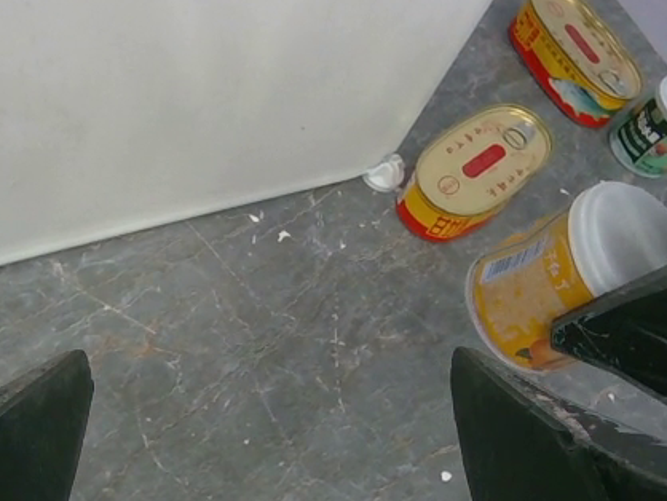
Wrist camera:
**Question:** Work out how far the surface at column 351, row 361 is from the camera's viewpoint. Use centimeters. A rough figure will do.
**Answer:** Roughly 43 centimeters.

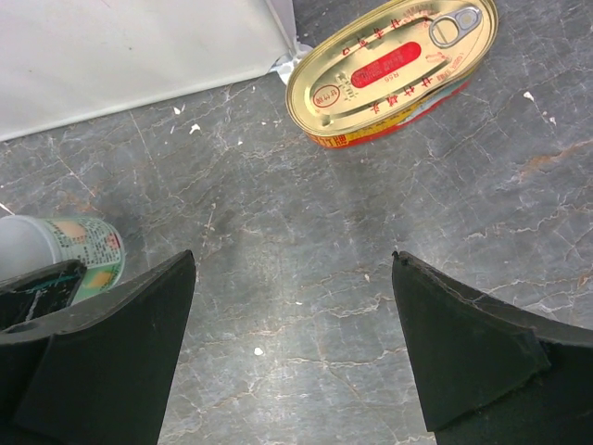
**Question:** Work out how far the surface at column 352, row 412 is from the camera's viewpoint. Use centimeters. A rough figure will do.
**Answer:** Roughly 29 centimeters.

